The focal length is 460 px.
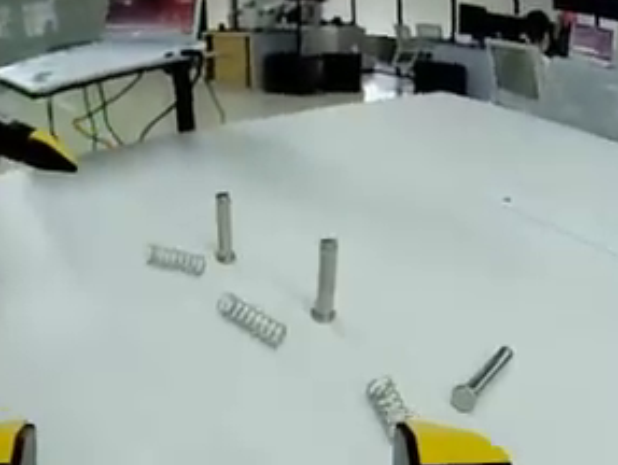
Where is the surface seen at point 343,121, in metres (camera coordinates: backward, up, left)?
(-0.860, 0.210, -0.071)

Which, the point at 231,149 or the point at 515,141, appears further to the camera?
the point at 515,141

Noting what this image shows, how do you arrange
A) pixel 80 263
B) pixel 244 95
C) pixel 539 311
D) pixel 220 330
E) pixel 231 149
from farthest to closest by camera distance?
pixel 244 95, pixel 231 149, pixel 80 263, pixel 539 311, pixel 220 330

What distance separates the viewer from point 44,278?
1.103 ft

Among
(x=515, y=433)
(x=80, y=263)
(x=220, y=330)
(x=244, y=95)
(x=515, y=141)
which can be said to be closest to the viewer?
(x=515, y=433)

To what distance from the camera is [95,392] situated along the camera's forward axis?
23.1cm

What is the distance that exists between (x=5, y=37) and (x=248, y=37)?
10.124 ft

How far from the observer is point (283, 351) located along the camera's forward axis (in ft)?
0.913

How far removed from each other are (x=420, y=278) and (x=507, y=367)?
0.113 metres

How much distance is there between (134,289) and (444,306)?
9.26 inches

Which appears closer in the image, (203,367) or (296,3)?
(203,367)

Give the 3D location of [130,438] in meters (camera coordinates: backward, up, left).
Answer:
(-0.206, -0.108, 0.087)

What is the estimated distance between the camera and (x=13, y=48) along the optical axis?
447.9 centimetres

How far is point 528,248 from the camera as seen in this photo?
1.346ft

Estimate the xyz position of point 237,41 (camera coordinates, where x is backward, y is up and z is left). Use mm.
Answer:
(-5172, 2316, 779)

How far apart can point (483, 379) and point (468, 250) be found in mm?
179

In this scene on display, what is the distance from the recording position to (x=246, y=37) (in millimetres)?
5129

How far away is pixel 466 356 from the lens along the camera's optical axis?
10.92 inches

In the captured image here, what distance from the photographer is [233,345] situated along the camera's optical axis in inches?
11.05

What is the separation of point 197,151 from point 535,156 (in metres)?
0.562

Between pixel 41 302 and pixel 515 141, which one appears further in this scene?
pixel 515 141

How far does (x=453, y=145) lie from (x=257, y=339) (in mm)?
570

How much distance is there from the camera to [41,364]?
0.244 metres
